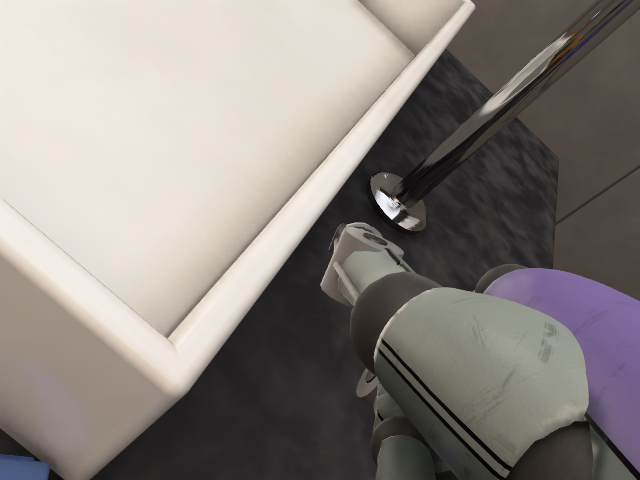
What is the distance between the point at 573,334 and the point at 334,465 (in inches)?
11.29

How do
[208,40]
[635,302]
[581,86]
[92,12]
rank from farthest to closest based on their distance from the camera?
[581,86] → [208,40] → [92,12] → [635,302]

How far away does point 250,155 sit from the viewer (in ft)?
1.45

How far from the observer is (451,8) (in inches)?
29.35

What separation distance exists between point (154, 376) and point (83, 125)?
22.8cm

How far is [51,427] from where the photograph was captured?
0.23 metres

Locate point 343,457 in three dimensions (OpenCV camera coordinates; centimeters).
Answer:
(1.5, 13.5, 35.3)

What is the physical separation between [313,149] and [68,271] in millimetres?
335

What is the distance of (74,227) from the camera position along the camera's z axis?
31.3 centimetres

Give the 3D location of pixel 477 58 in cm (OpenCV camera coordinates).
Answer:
(43.4, -50.0, 156.8)

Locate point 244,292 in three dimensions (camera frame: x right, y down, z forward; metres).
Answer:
(-0.030, 0.021, 0.228)

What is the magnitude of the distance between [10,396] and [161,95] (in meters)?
0.26

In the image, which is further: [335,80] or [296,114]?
[335,80]

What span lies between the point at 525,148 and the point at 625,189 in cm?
89.1

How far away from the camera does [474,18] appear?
151.9cm

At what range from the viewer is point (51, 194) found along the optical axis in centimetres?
31.7

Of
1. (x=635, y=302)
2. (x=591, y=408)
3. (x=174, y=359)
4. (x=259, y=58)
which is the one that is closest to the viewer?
(x=591, y=408)

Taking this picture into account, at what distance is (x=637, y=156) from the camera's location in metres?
1.55

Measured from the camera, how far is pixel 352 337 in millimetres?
114

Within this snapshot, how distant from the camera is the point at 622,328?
84 millimetres

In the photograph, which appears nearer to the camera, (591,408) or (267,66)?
(591,408)

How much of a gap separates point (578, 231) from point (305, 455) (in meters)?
1.60

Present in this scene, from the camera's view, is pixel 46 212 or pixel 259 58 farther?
pixel 259 58
